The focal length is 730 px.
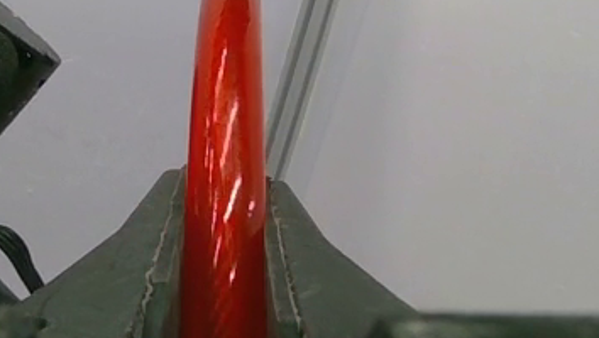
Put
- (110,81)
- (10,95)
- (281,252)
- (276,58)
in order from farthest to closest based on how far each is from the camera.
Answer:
(276,58) > (110,81) > (10,95) > (281,252)

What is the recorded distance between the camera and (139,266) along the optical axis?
95 millimetres

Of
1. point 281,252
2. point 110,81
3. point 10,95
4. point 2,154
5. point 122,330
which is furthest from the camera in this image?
point 110,81

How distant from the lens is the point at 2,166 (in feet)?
2.210

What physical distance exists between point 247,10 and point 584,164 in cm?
59.1

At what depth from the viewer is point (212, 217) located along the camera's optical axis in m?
0.113

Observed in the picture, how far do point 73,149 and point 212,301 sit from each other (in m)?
0.646

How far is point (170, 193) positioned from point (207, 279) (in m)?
0.023

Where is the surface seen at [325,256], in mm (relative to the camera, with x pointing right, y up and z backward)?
(3, -12, -101)

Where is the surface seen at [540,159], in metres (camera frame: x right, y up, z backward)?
(0.217, 0.010, -0.688)

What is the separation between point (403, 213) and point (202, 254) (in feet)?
2.264

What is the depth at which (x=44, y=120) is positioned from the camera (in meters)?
0.684

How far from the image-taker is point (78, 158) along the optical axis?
28.60 inches

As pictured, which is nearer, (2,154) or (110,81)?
(2,154)

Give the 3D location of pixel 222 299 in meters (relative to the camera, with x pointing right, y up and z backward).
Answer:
(-0.012, -0.019, -0.110)

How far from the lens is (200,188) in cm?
11.5

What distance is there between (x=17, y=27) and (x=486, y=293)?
58.9 cm

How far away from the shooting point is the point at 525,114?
696 millimetres

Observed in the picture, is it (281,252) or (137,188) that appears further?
(137,188)

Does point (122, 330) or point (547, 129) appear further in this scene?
point (547, 129)

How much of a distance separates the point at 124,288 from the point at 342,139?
0.765m

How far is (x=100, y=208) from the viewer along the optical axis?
771 millimetres

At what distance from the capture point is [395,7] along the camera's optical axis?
794mm
